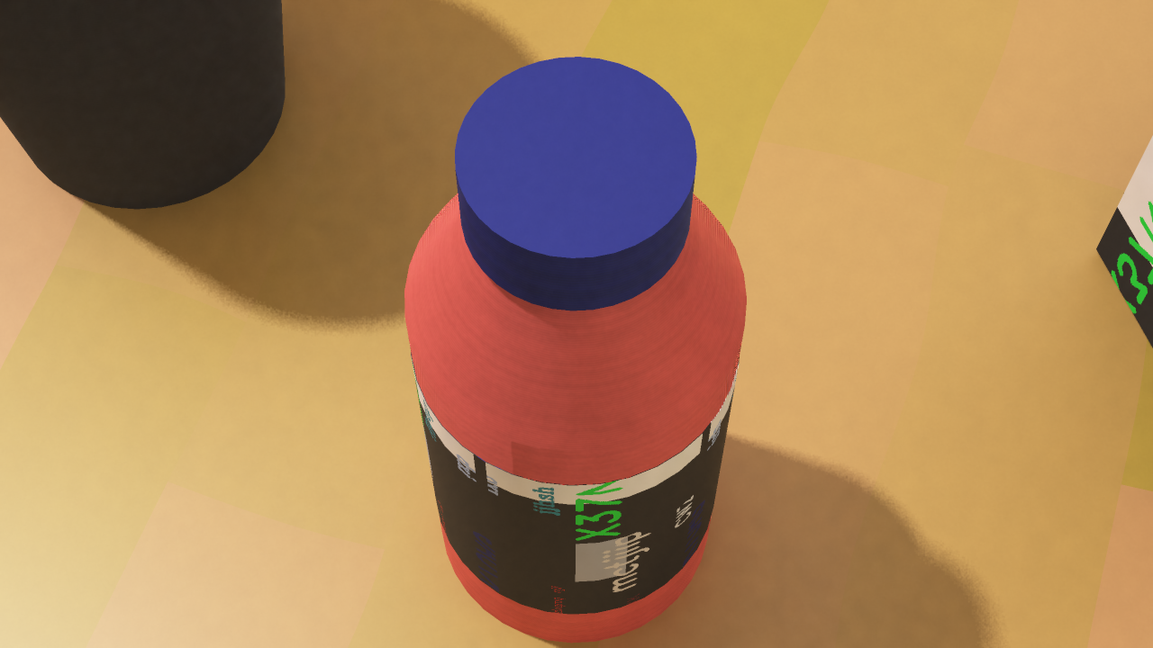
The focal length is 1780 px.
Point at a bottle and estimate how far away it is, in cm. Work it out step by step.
Pixel: (575, 351)
Endpoints: (414, 377), (744, 320)
Span in the image = √((744 - 414)² + (377 - 320)²) = 335 px
Physical span ≈ 4.7 cm
Depth = focal length · physical span / span in the image = 1780 · 4.7 / 335 = 25.0 cm
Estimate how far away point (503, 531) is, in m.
0.272
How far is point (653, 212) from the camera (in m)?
0.217
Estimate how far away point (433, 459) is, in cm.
27.6
